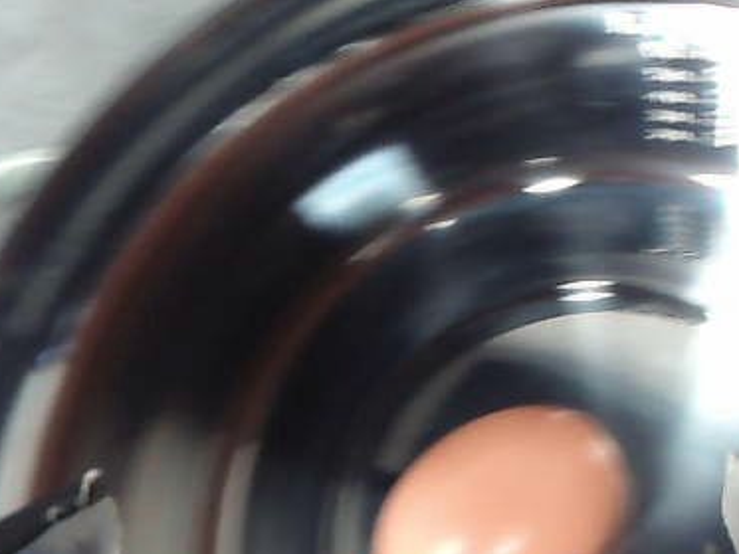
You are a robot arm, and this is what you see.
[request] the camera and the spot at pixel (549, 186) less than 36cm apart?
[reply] Yep.
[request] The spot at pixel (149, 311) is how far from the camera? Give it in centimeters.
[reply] It's 20.8cm away.
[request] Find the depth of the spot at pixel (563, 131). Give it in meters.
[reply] The spot at pixel (563, 131) sits about 0.219m away.
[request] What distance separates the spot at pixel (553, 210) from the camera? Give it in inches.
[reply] Roughly 9.4in.
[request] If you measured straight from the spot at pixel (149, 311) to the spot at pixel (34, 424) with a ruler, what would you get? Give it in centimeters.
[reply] Estimated: 3.5cm.
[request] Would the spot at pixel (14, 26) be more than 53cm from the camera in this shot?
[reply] Nope.
